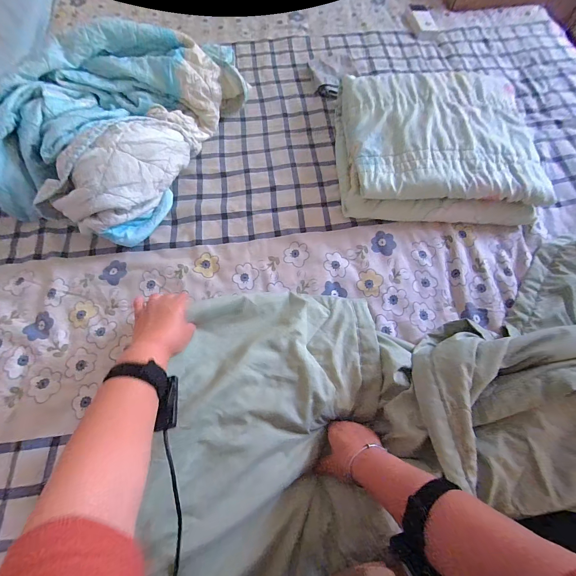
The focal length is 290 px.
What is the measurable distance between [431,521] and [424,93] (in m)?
0.82

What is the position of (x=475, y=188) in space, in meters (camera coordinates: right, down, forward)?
(0.395, -0.210, 0.614)

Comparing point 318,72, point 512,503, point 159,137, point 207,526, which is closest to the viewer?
point 207,526

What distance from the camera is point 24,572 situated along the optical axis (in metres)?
0.20

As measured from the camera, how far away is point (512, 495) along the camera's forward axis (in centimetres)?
43.1

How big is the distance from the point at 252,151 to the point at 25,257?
569 millimetres

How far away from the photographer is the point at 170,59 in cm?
65.1

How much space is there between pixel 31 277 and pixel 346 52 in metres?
1.04

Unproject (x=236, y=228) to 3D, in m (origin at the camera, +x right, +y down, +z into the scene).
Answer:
(-0.116, -0.135, 0.661)

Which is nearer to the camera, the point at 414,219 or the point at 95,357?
the point at 95,357

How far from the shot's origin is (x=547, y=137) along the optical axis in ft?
2.56

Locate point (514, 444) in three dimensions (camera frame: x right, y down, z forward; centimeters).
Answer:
(34.7, 24.1, 44.7)

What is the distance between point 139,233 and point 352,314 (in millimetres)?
485

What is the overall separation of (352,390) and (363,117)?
0.61m

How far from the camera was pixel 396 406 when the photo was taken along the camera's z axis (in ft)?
1.53

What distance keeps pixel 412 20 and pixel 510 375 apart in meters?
1.15

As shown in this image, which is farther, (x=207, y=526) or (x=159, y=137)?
(x=159, y=137)

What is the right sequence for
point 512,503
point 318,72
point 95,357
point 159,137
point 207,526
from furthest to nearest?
1. point 318,72
2. point 159,137
3. point 95,357
4. point 512,503
5. point 207,526

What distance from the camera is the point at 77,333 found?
56.5cm

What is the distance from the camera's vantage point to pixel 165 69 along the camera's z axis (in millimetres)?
657

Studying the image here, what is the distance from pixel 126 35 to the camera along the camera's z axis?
2.071 ft

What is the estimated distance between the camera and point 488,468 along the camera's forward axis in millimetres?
439

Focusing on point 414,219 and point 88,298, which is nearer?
point 88,298
